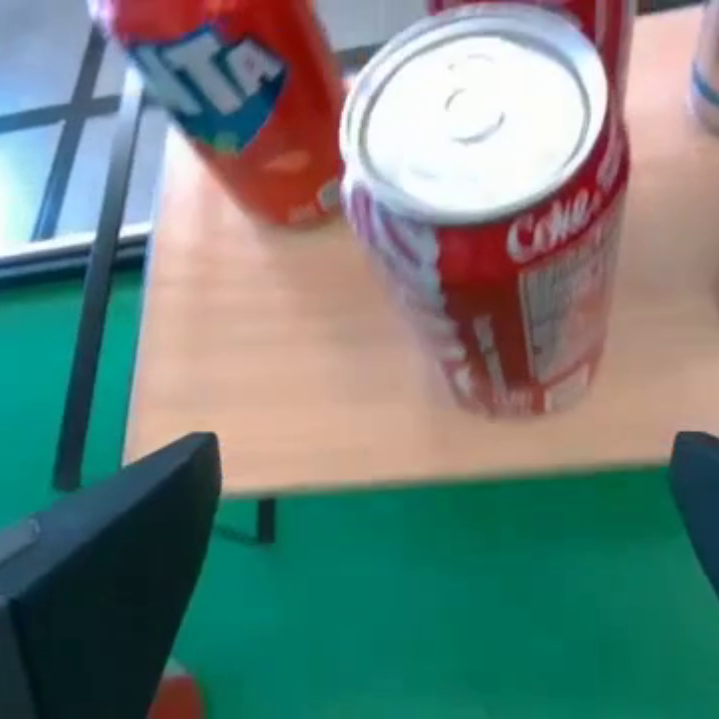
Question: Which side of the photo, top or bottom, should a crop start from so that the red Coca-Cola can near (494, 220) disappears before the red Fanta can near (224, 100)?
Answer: Bottom.

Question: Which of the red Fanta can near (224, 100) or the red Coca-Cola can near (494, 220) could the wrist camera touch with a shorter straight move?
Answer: The red Coca-Cola can.

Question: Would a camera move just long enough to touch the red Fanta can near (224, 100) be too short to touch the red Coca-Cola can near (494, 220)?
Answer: No.

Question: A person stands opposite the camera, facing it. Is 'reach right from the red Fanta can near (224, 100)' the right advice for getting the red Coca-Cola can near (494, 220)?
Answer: No.

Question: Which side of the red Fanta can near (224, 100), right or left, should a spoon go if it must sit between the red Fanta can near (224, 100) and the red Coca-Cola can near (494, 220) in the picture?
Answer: Right.

